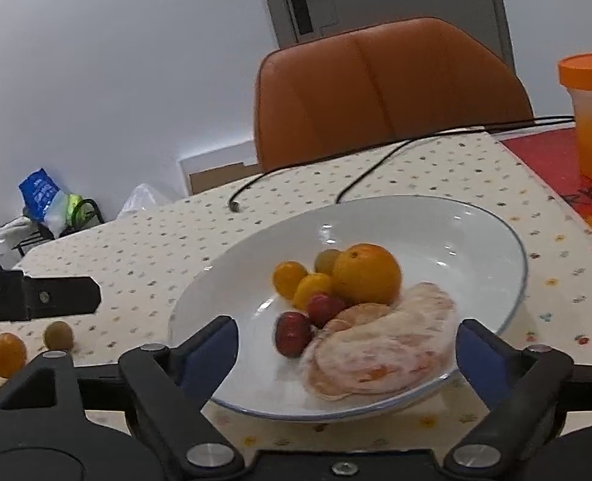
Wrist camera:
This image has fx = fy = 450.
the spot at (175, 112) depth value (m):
1.757
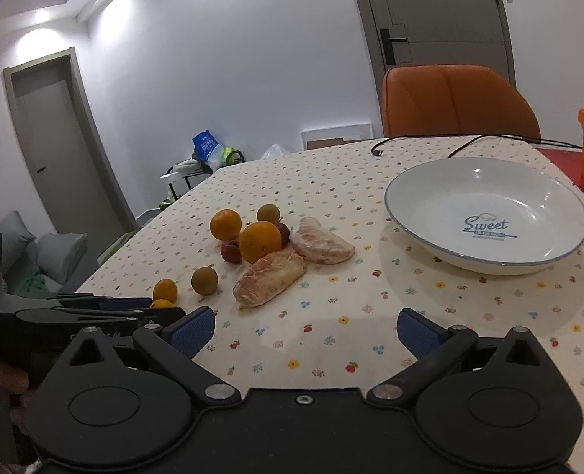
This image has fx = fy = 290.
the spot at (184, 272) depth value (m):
0.311
